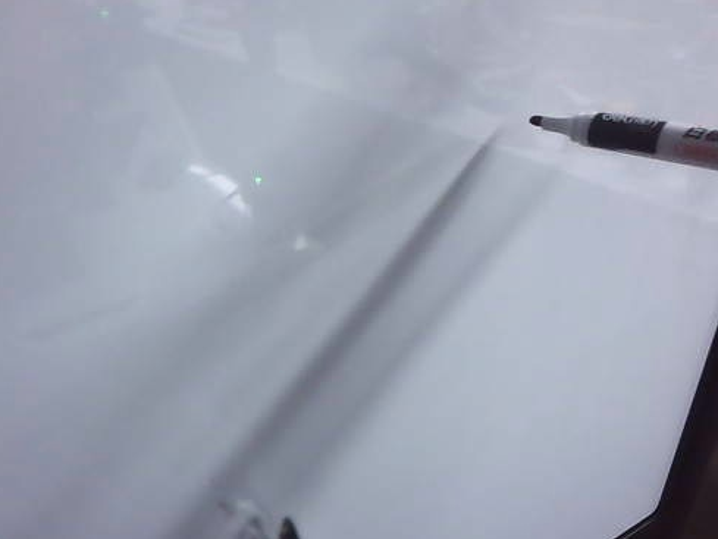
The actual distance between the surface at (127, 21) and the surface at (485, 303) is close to 9 in.
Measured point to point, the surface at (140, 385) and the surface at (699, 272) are 16 in apart.
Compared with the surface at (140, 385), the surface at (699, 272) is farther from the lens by 9 in.
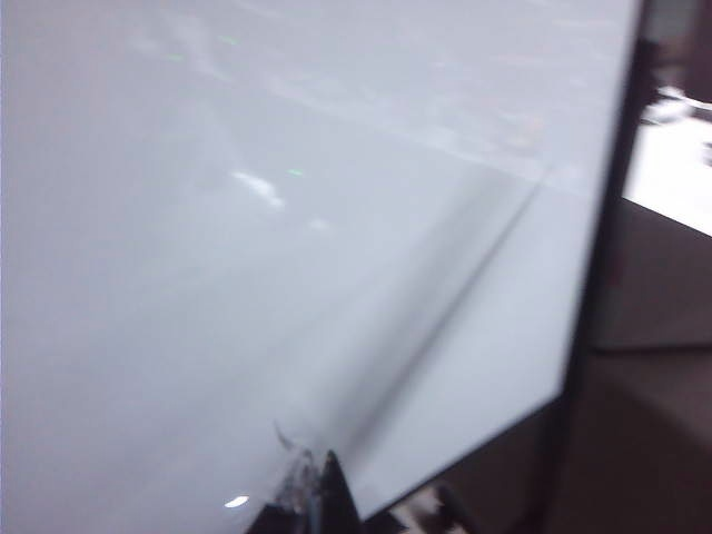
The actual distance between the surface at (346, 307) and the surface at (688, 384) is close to 66 in.
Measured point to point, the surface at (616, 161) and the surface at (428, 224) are 11 in apart.
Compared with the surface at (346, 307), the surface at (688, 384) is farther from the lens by 49 in.
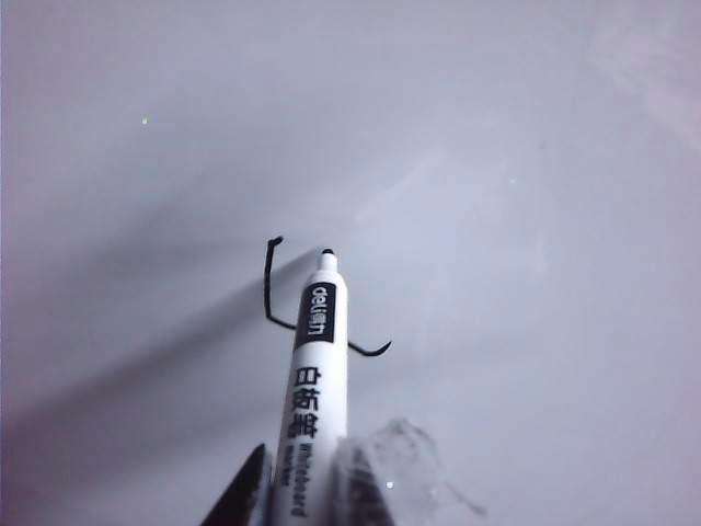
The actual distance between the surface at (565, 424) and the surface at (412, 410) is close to 3 in.
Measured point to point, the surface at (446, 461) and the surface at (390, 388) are 2 in apart.
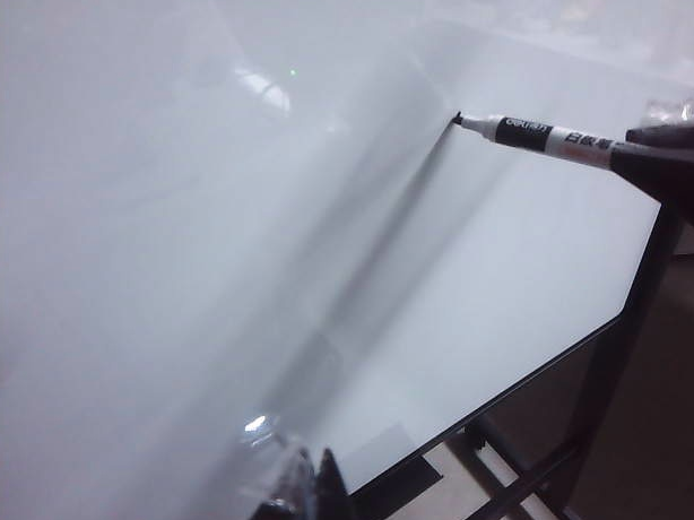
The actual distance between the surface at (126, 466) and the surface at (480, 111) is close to 12 in.
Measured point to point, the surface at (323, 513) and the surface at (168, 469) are 12 in apart.
